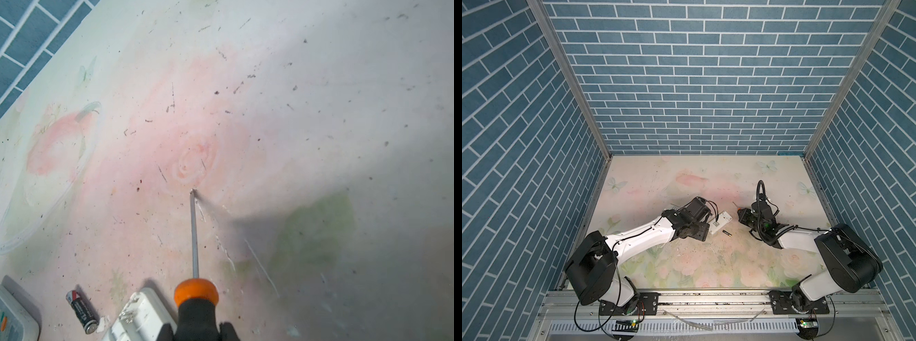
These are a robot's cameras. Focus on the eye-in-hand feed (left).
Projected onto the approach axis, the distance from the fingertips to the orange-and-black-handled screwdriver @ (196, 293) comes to 0.008 m.
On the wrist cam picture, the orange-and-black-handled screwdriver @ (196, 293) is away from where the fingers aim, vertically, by 0.013 m up.
